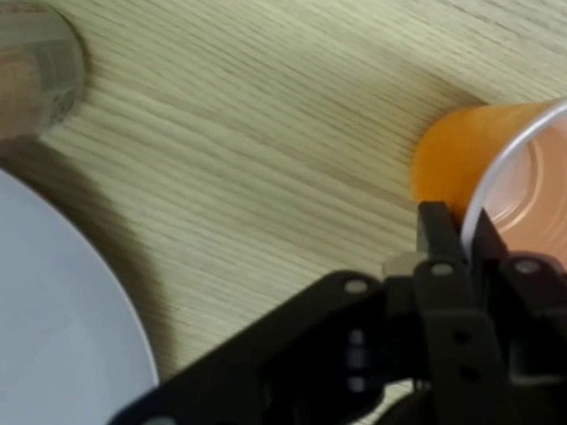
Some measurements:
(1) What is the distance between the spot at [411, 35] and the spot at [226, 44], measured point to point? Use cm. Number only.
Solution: 8
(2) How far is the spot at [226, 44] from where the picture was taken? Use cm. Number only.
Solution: 25
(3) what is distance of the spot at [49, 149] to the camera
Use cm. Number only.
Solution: 27
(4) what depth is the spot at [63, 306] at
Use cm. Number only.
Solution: 28
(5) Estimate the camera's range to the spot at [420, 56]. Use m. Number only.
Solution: 0.25
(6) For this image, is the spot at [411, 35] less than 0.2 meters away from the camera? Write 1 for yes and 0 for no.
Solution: 0
